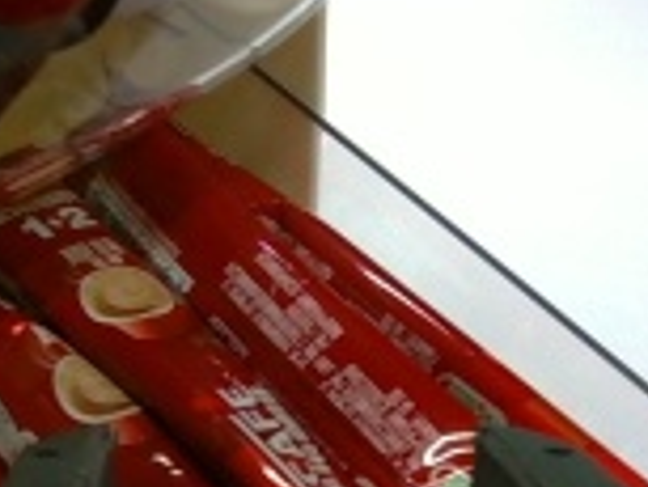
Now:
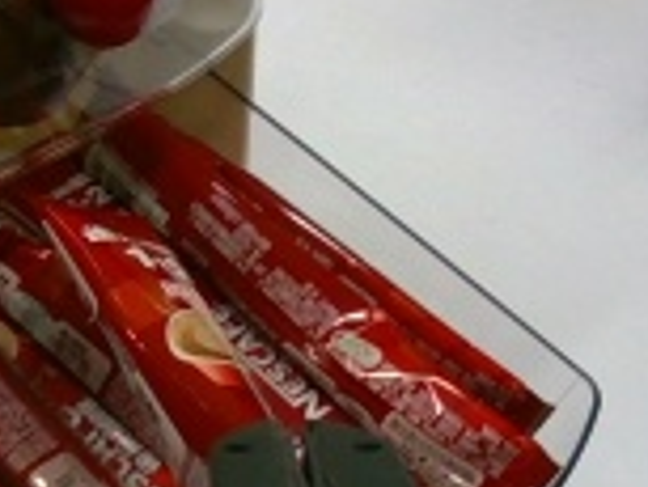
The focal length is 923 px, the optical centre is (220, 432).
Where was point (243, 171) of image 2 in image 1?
[308, 215]
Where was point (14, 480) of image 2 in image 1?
out of view
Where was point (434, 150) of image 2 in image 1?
[576, 176]
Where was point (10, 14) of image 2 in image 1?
out of view
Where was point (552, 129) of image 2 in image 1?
out of view
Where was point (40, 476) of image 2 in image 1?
out of view
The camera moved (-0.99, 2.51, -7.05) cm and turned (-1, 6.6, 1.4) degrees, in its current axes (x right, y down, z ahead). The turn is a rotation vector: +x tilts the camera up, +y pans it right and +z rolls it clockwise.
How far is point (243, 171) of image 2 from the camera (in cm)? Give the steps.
Match in image 1: (308, 215)
Lens distortion: small
Without the rotation = (308, 215) rotated by (1, -6.6, -1.4) degrees = (196, 198)
Disparity in x = 196 − 243 = -47 px
Pixels from centre = 196 − 220 = -24 px
Depth = (focal length × move right − pixels from centre × move ahead) / disparity = (923 × (-0.99) − (-24) × (-7.05)) / (-47) = (-913.77 − 169.2) / (-47) = -1082.97 / (-47) = 23.0 cm
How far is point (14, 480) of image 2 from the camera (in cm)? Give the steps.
Match in image 1: out of view, so can't triangulate
Depth by eye ≈ 17.8 cm
